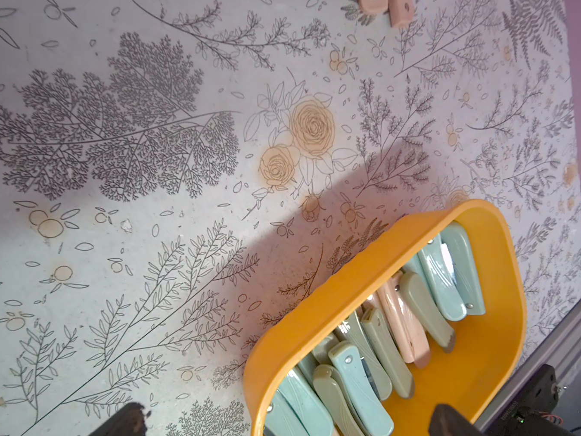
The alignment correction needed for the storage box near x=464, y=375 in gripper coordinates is 159 millimeters right and 130 millimeters down.
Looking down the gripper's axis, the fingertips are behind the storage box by 128 millimeters.
